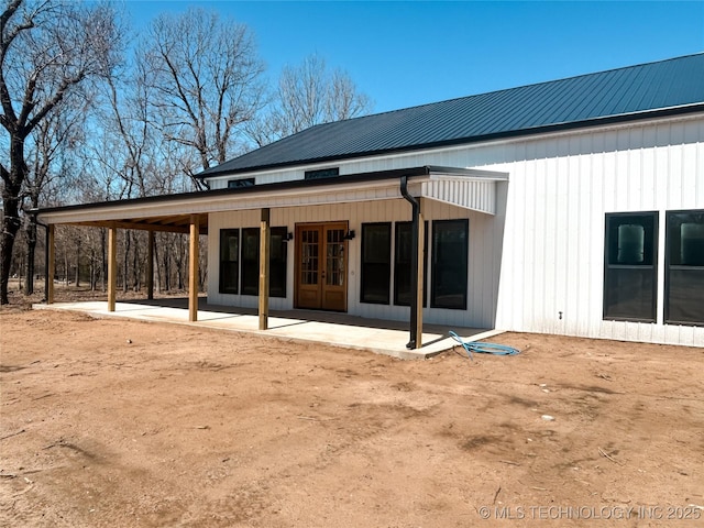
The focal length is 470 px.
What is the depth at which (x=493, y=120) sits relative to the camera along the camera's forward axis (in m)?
10.5

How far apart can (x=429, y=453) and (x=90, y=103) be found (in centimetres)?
1893

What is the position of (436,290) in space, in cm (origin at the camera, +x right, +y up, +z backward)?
(177, -57, -987)

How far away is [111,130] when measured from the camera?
24.2m

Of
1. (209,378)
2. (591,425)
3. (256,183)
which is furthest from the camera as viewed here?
(256,183)

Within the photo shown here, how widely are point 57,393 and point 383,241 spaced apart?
7.03 m

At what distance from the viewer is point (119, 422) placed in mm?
4141

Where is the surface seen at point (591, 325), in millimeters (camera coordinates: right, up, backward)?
(4223, -1078, -8266)

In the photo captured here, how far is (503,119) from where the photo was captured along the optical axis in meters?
10.3

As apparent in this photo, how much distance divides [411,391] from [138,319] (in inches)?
306

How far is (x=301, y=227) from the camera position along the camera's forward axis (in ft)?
39.5

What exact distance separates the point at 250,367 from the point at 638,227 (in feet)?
21.9

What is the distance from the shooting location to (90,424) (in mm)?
4102

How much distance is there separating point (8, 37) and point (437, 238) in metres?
14.0

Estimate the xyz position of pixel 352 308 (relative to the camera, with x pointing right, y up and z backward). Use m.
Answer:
(0.01, -1.06, -11.12)

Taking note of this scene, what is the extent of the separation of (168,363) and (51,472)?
3476 millimetres

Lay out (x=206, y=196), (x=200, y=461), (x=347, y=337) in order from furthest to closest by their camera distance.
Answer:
(x=206, y=196) → (x=347, y=337) → (x=200, y=461)

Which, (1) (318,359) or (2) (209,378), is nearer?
(2) (209,378)

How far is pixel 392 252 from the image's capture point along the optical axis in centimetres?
1043

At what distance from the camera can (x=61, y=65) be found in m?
14.3

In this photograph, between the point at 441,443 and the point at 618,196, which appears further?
the point at 618,196

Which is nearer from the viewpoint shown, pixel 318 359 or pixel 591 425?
pixel 591 425

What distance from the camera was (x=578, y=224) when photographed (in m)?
8.41
